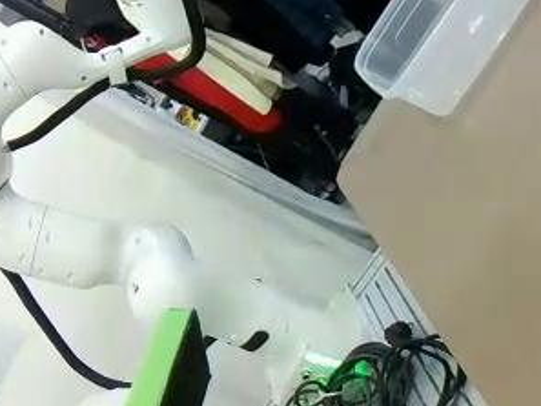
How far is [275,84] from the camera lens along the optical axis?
6.979ft

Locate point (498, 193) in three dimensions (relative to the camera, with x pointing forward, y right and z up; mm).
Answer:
(708, 255, 7)

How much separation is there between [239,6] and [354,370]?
134.5 cm

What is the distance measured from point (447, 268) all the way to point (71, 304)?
165.0cm

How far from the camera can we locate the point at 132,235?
964 millimetres

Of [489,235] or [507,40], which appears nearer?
[489,235]

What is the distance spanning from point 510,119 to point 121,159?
1.46 metres

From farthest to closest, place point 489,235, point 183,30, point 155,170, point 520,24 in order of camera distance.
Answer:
1. point 155,170
2. point 183,30
3. point 520,24
4. point 489,235

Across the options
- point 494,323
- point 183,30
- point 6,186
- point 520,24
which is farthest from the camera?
point 183,30

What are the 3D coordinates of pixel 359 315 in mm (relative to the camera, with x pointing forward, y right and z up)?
(1105, 148, -194)

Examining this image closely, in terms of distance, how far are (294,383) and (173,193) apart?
3.644 feet

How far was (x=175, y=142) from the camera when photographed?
87.29 inches

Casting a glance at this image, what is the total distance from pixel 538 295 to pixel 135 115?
1828 mm

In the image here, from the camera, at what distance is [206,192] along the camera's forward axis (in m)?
2.06

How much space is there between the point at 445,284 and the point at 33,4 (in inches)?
76.28

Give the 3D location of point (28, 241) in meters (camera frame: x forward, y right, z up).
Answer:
(0.882, -0.341, -0.059)

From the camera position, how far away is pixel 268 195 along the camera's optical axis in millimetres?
2256

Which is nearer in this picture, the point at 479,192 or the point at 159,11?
the point at 479,192

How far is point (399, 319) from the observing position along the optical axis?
1003mm

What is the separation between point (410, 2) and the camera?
93.4cm

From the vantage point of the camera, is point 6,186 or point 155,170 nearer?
point 6,186

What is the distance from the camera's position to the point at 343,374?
99.3cm

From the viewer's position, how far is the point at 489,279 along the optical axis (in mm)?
660
